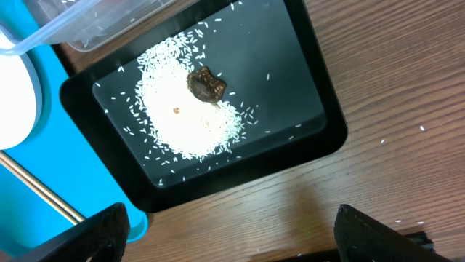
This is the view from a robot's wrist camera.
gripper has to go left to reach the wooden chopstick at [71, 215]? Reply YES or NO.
YES.
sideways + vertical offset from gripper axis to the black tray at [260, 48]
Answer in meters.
Right: 0.031 m, up: 0.046 m.
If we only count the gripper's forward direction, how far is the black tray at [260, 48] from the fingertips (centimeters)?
19.2 cm.
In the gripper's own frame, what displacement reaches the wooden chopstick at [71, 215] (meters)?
Left: 0.256 m, down: 0.208 m, forward: 0.210 m.
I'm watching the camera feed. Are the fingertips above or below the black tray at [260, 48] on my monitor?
Below.
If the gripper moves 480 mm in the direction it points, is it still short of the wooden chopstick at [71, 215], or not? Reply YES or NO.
NO.
